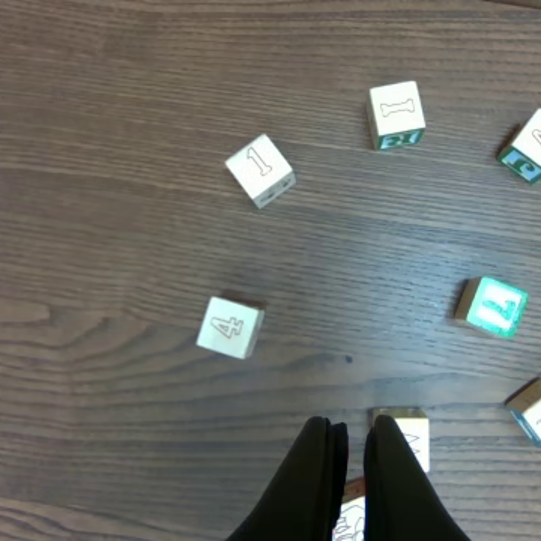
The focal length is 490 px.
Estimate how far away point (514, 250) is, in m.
0.32
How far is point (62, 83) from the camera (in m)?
0.33
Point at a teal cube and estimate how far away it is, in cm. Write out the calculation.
Pixel: (490, 308)
Endpoints: (482, 329), (500, 283)
Span in pixels = √((500 - 482)² + (329 - 283)²) = 49 px
True span ≈ 2.9 cm
Distance = focal length × true span / span in pixels = 490 × 2.9 / 49 = 29.0 cm
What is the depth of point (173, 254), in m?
0.32
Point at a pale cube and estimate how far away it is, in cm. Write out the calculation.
Pixel: (259, 167)
Endpoints: (244, 147), (279, 194)
Span in pixels = √((279 - 244)² + (194 - 147)²) = 59 px
True span ≈ 3.5 cm
Distance = focal length × true span / span in pixels = 490 × 3.5 / 59 = 29.1 cm
